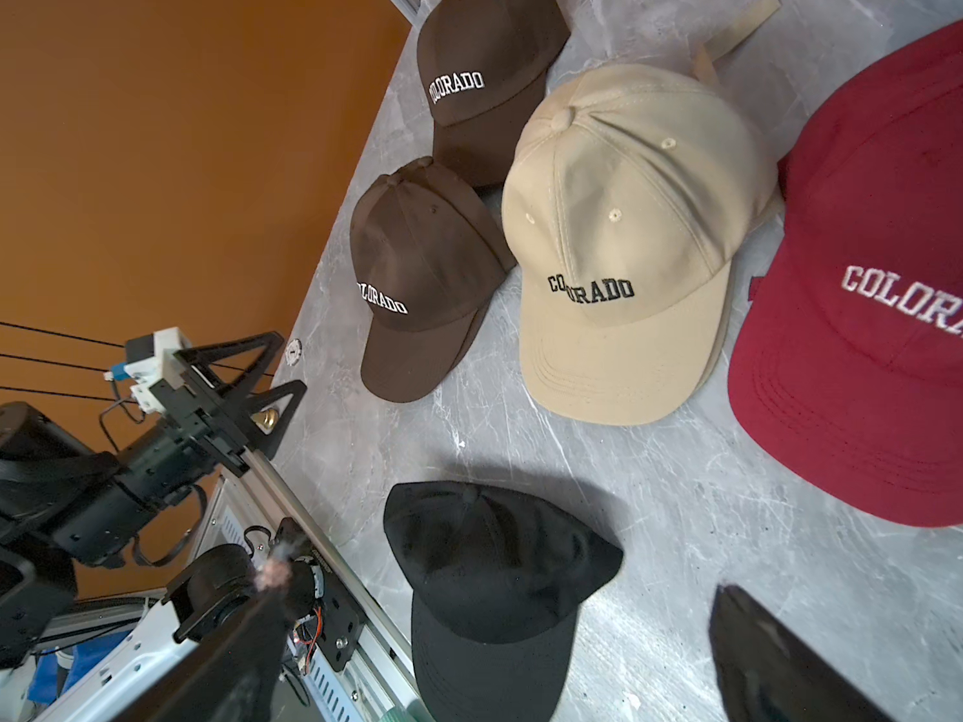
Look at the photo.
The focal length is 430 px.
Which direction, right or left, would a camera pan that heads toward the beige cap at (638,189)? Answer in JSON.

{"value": "right"}

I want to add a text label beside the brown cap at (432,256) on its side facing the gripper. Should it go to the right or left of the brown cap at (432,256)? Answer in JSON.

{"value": "right"}

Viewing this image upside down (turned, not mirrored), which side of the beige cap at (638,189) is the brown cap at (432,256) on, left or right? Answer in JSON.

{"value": "right"}

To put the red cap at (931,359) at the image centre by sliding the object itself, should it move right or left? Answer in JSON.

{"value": "left"}

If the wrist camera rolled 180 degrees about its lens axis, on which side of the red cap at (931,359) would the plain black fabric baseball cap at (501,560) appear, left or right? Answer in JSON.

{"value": "right"}

